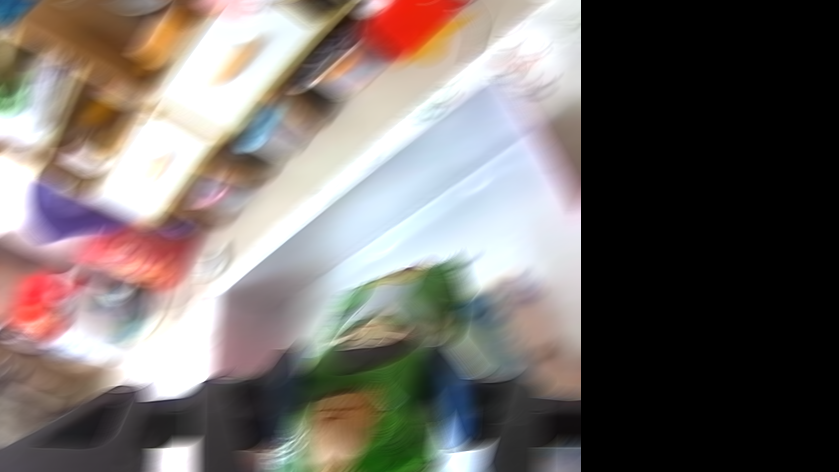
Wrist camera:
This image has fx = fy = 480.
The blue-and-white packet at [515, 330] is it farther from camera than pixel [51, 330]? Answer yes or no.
No.
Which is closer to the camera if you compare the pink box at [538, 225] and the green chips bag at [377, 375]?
The green chips bag.
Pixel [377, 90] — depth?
About 103.5 cm.
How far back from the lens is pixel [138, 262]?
About 155.3 cm.
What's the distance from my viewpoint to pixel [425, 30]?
About 93.3 cm.
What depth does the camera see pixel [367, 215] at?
About 28.9 cm.
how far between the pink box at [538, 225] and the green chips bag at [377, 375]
About 14.0 cm.
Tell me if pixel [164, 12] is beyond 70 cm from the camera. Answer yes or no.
Yes.
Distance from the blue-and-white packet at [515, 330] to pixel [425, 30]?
About 91.5 cm.
